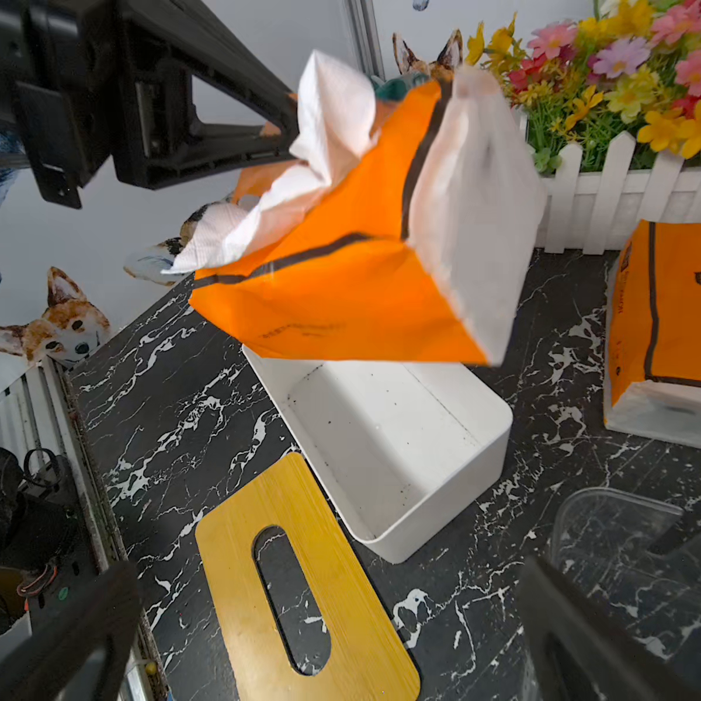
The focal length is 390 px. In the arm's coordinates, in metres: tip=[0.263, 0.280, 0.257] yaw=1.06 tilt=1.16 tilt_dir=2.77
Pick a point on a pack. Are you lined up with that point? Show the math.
Pack: at (351, 292)
Where the gripper would land if it went straight down: (435, 653)
Gap right in the image ≈ 0.004 m
Gap up in the image ≈ 0.102 m
Image right, in the arm's axes = (cos(yaw), sin(yaw)) = (cos(1.06), sin(1.06)) = (0.489, 0.872)
Image up, in the arm's axes = (-sin(yaw), cos(yaw)) = (-0.872, 0.489)
Move = gap right × image right + gap up × image up = 0.004 × (0.489, 0.872) + 0.102 × (-0.872, 0.489) = (-0.087, 0.053) m
New position = tip + move = (0.263, 0.280) + (-0.087, 0.053) = (0.176, 0.333) m
Length of the move = √((-0.087)² + 0.053²) = 0.102 m
Lined up (within 0.02 m)? 0.102 ≥ 0.02, so no
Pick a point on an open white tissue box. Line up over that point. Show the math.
Open white tissue box: at (442, 503)
Where the gripper would land if it went straight down: (435, 653)
Gap right in the image ≈ 0.022 m
Gap up in the image ≈ 0.074 m
Image right, in the arm's axes = (cos(yaw), sin(yaw)) = (cos(1.06), sin(1.06)) = (0.489, 0.872)
Image up, in the arm's axes = (-sin(yaw), cos(yaw)) = (-0.872, 0.489)
Move = gap right × image right + gap up × image up = 0.022 × (0.489, 0.872) + 0.074 × (-0.872, 0.489) = (-0.054, 0.055) m
New position = tip + move = (0.263, 0.280) + (-0.054, 0.055) = (0.209, 0.335) m
Length of the move = √((-0.054)² + 0.055²) = 0.077 m
Lined up before moving (within 0.02 m)? 0.077 ≥ 0.02, so no
